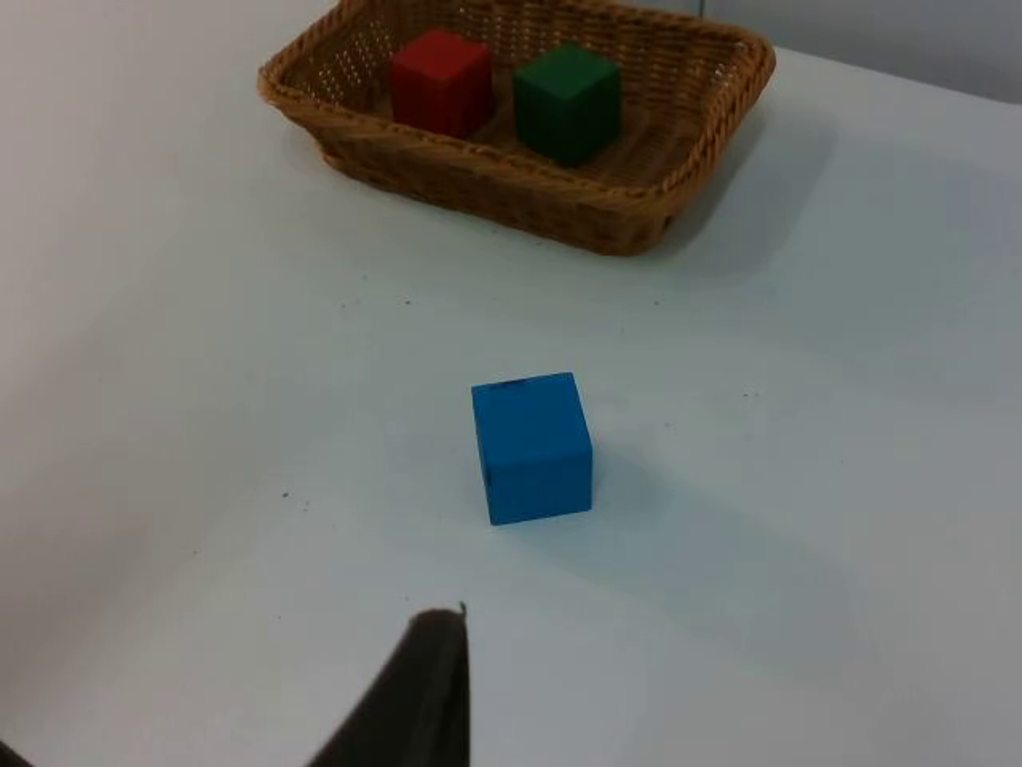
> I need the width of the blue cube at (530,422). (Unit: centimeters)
5.0
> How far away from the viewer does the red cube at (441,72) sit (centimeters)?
61.9
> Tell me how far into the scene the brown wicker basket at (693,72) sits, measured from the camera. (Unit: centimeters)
64.7
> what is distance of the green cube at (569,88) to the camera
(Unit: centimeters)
60.0
